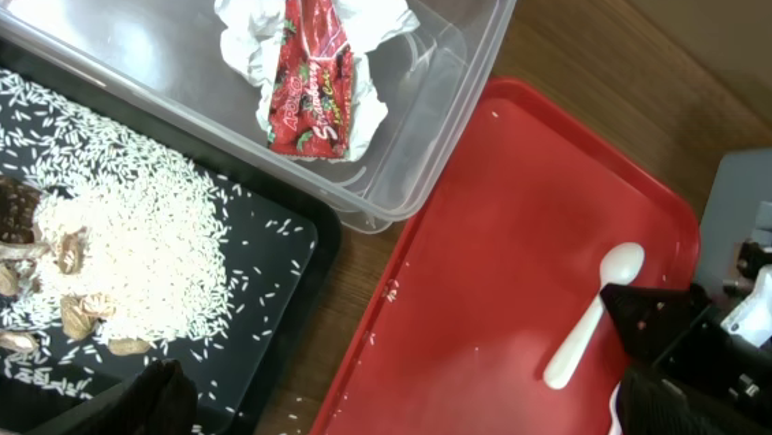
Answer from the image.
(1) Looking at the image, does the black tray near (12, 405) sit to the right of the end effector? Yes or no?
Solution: No.
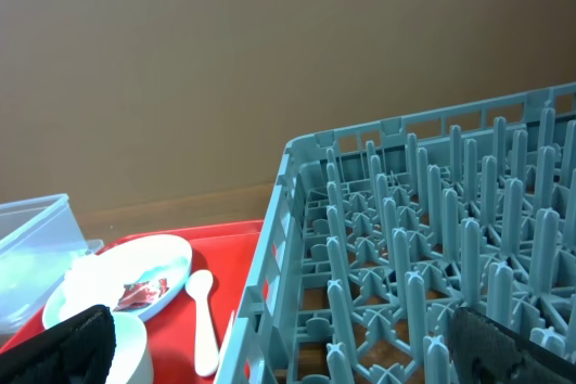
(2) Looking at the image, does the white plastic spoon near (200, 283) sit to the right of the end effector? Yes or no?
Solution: No.
